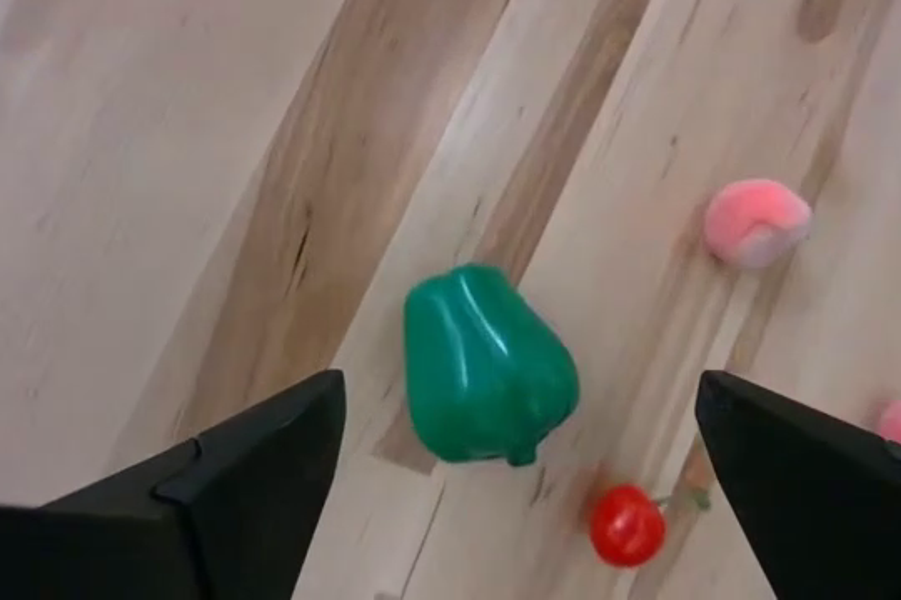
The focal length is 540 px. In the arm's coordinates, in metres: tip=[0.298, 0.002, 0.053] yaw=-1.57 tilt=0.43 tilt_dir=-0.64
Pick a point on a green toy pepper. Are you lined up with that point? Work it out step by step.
Green toy pepper: pixel (493, 390)
Where the gripper would land: (490, 377)
Gap right in the image ~ 0.001 m
Gap up in the image ~ -0.003 m
Image right, in the arm's axes = (cos(yaw), sin(yaw)) = (cos(-1.57), sin(-1.57)) = (0.001, -1.000)
Image up, in the arm's axes = (-sin(yaw), cos(yaw)) = (1.000, 0.001)
Move = gap right * image right + gap up * image up = 0.001 * (0.001, -1.000) + (-0.003) * (1.000, 0.001) = (-0.003, -0.001) m
Goal = tip + move = (0.298, 0.002) + (-0.003, -0.001) = (0.295, 0.001) m
Distance to move = sqrt((-0.003)**2 + (-0.001)**2) = 0.003 m
Lined up (within 0.02 m)? 0.003 < 0.02, so yes
